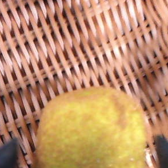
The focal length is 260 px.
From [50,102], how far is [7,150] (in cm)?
2.6

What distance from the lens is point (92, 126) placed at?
0.103 m

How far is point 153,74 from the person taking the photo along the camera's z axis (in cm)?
15.7

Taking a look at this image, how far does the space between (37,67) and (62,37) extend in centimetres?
2.3

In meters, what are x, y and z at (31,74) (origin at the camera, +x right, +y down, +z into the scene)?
(-0.030, -0.006, 0.152)

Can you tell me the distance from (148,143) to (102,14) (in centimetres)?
8.2

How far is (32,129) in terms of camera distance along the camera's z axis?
0.496 feet

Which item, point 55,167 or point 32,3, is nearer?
point 55,167

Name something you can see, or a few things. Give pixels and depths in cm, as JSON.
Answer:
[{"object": "golden oval fruit", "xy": [89, 152], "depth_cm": 10.2}]

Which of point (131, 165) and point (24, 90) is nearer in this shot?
point (131, 165)

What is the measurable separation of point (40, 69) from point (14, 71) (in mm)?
15

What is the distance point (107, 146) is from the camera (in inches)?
4.01

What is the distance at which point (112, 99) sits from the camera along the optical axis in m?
0.110

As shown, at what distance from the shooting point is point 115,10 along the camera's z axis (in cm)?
15.5

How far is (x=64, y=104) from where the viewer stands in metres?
0.108

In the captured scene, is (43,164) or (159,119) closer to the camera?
(43,164)

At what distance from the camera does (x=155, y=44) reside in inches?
6.14

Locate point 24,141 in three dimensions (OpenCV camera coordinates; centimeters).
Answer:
(-3.4, 3.4, 15.1)
